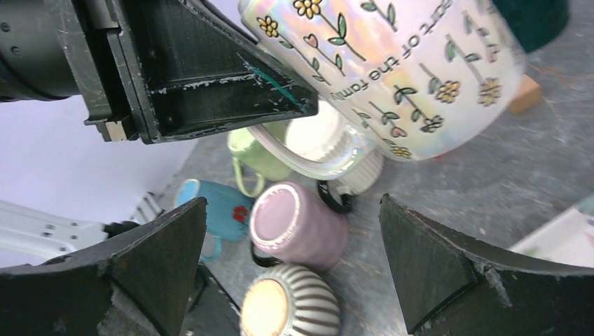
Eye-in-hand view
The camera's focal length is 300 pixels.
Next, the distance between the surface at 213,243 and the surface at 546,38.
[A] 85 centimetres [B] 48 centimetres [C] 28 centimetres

B

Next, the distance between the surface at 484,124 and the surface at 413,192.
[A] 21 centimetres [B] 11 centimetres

A

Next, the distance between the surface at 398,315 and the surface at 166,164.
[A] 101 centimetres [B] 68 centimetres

B

